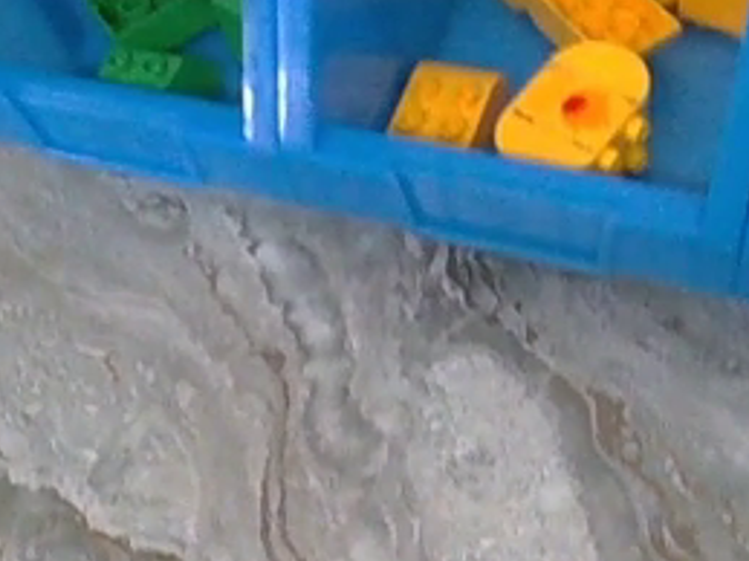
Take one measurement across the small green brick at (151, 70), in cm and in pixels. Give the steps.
Physical size ≈ 4.6 cm
Edges: (106, 63), (223, 81)
Apparent size = √((223 − 106)² + (81 − 63)²) = 118 px
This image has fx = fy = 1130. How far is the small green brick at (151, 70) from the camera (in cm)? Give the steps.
Distance = focal length × physical size ÷ apparent size = 1130 × 4.6 ÷ 118 = 44.1 cm
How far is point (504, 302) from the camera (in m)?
0.40
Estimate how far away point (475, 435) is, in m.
0.38
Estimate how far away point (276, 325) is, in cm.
40.9
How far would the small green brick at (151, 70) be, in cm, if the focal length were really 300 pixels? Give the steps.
Distance = focal length × physical size ÷ apparent size = 300 × 4.6 ÷ 118 = 11.7 cm
